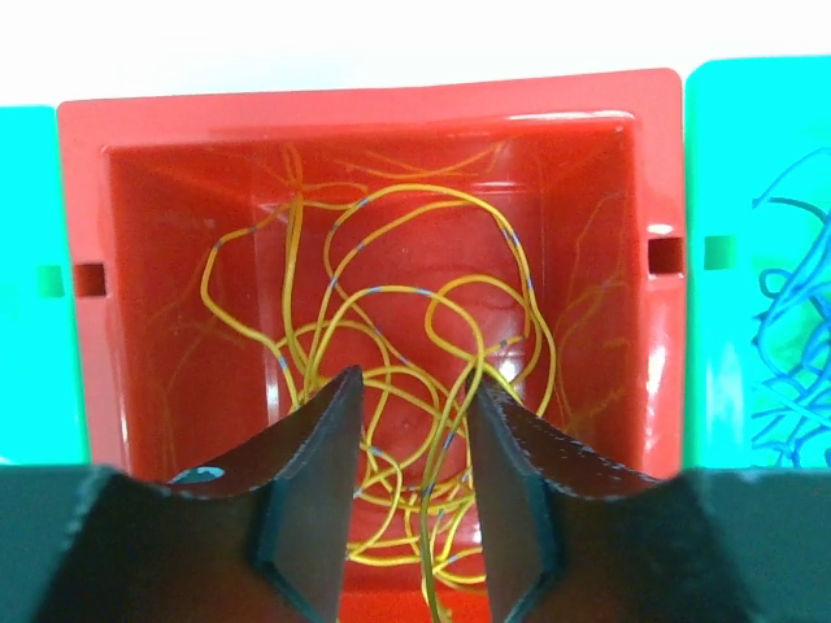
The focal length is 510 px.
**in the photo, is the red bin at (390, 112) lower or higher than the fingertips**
In the photo, the red bin at (390, 112) appears higher than the fingertips.

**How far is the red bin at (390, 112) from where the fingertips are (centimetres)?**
The fingertips are 7.7 cm from the red bin at (390, 112).

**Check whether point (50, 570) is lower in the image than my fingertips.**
Yes.

